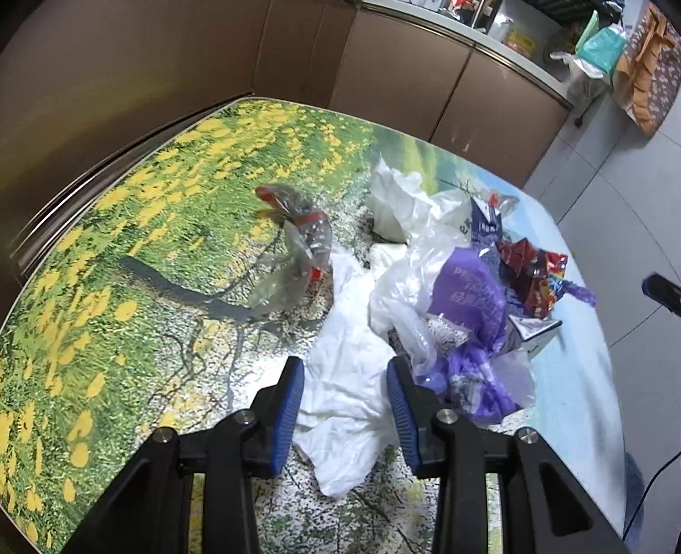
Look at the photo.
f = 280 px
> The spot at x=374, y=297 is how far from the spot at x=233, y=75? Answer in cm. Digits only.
52.6
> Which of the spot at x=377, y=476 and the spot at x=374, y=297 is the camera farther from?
spot at x=374, y=297
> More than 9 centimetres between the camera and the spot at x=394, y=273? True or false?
True
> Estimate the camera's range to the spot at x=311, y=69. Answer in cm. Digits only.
69.3
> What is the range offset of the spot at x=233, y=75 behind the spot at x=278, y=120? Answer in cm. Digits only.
7.6
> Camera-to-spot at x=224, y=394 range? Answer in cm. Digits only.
11.8
